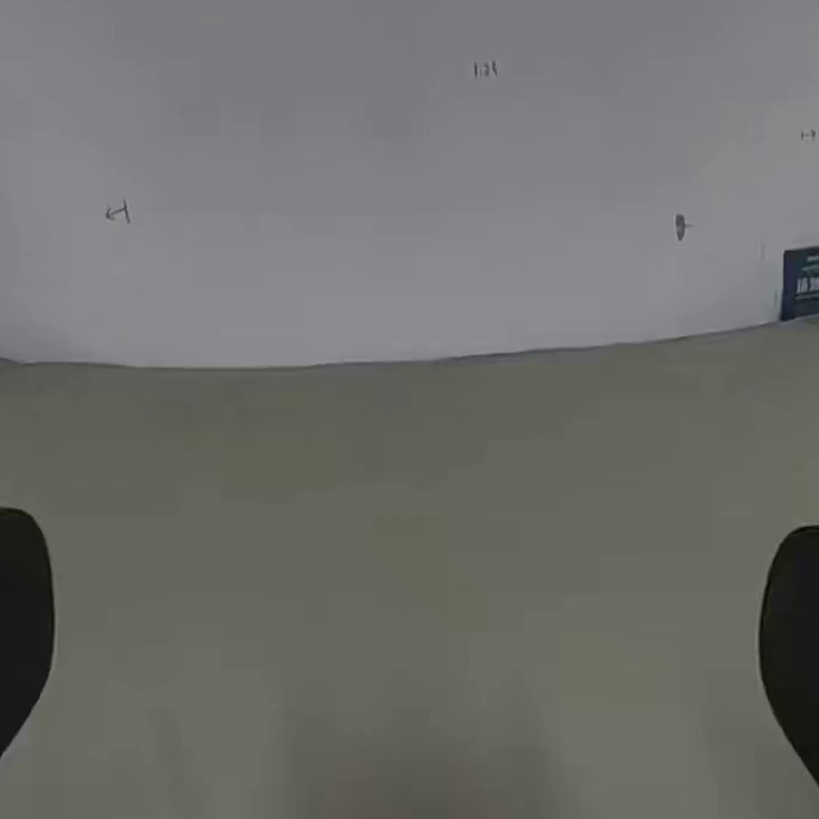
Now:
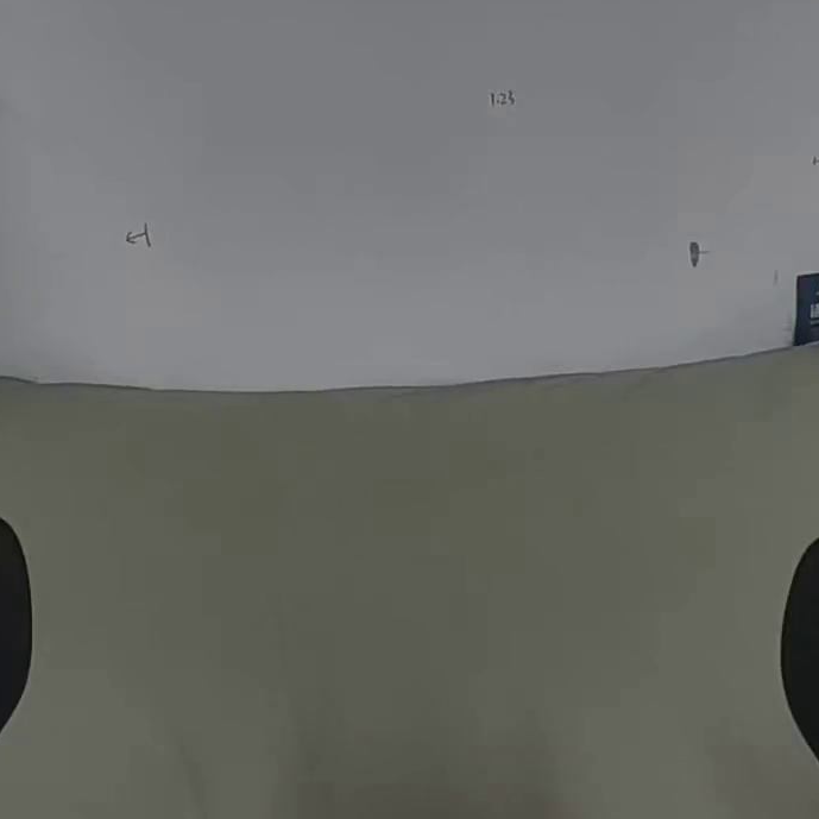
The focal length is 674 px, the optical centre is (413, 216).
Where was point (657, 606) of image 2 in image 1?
[642, 588]
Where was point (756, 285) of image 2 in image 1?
[741, 260]
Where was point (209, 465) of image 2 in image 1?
[189, 444]
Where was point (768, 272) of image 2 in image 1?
[753, 247]
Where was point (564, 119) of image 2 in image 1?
[547, 92]
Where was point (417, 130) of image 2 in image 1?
[399, 102]
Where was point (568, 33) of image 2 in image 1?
[552, 5]
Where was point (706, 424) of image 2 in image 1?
[691, 401]
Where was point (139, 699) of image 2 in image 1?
[118, 685]
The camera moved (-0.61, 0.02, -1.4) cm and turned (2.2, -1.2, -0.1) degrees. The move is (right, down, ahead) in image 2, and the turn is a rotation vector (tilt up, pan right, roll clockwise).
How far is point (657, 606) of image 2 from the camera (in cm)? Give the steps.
Same point in image 1: (642, 588)
Lens distortion: too large to triangulate
Estimated depth ≈ 50.0 cm
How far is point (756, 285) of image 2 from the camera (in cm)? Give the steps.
Same point in image 1: (741, 260)
Lens distortion: too large to triangulate
Estimated depth ≈ 114.2 cm
